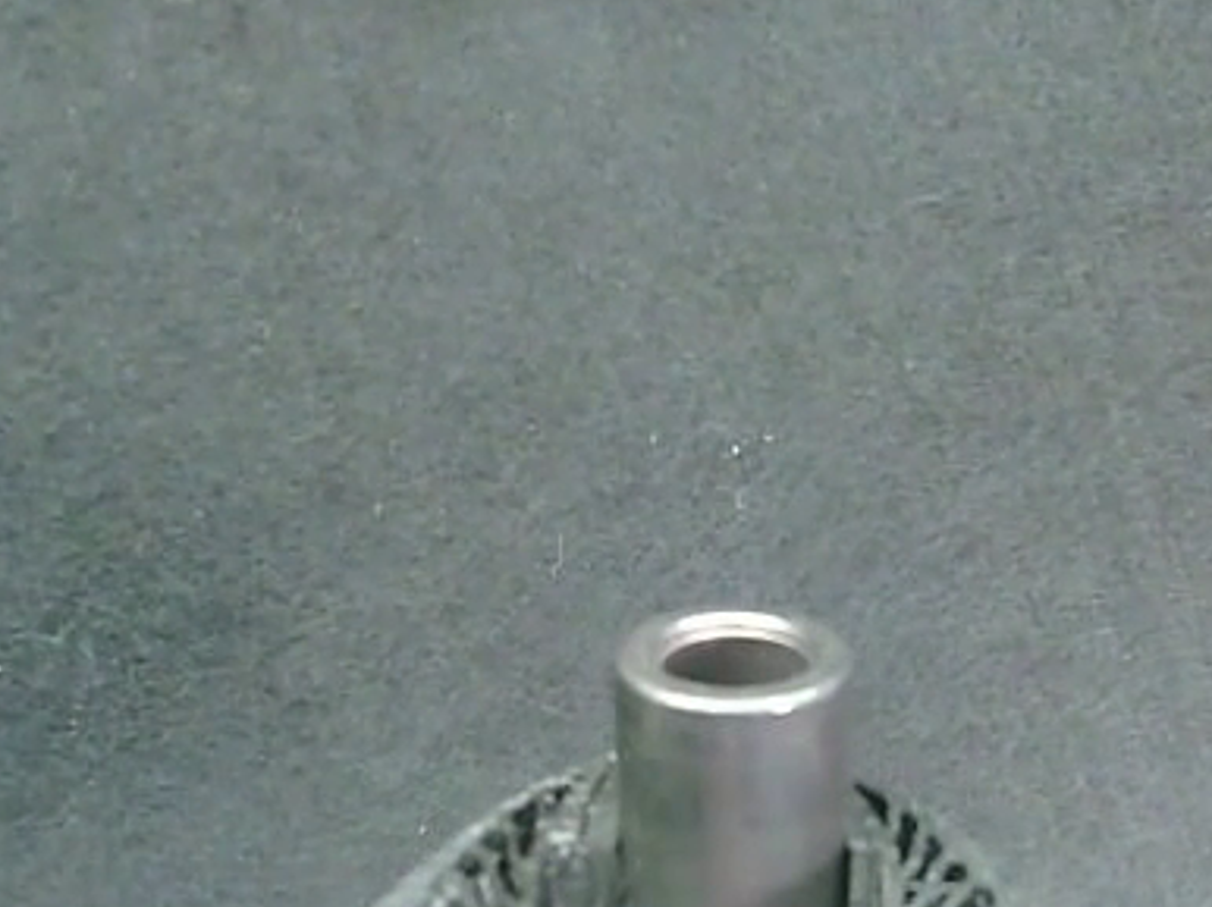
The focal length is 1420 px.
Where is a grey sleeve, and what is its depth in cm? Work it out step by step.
Position in the image: (730, 845)
Edge pixels: (617, 842), (846, 856)
Size in the image = √((846 - 617)² + (856 - 842)²) = 229 px
True size ≈ 2.0 cm
Depth = focal length × true size / size in the image = 1420 × 2.0 / 229 = 12.4 cm
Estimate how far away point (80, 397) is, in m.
0.208
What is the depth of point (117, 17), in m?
0.212
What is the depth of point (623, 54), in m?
0.226
